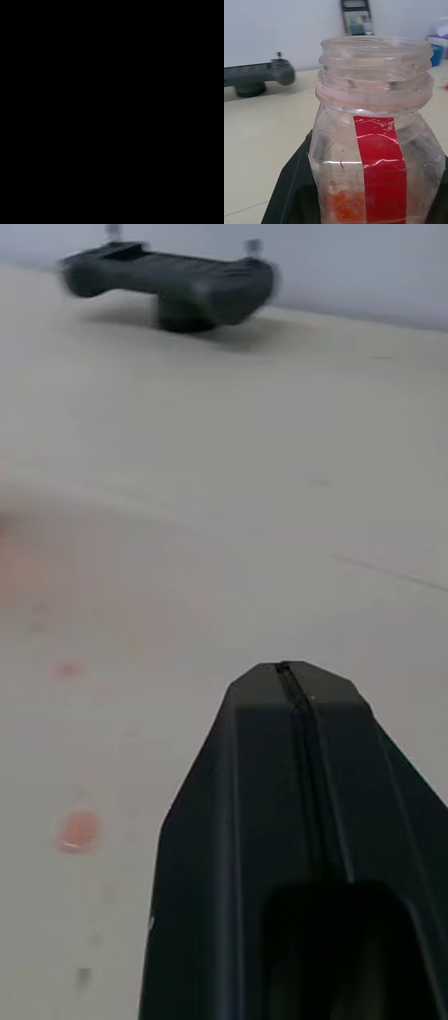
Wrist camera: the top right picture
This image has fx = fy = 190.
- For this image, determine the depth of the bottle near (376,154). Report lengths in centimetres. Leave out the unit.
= 5.8
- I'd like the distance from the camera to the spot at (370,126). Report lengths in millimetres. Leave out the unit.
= 62
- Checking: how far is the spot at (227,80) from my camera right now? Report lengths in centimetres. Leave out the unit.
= 36.7
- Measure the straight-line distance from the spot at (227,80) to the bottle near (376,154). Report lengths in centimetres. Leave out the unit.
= 38.4
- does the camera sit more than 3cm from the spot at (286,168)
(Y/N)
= Y
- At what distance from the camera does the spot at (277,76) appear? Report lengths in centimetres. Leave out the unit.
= 37.6
